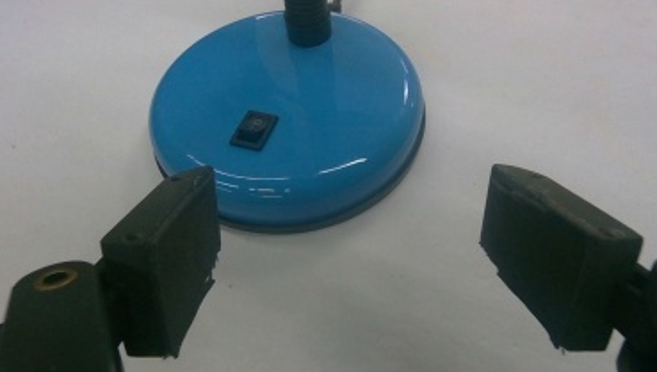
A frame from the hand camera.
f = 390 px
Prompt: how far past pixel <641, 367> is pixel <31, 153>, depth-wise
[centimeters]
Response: 14.2 centimetres.

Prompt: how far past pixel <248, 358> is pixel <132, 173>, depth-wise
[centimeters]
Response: 5.3 centimetres.

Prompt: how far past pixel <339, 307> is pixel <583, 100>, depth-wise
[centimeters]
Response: 6.1 centimetres.

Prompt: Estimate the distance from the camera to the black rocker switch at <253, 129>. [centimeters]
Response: 17.7 centimetres.

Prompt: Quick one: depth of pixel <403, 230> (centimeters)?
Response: 17.4 centimetres.

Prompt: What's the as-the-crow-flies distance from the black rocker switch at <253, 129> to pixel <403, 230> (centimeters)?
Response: 8.2 centimetres.

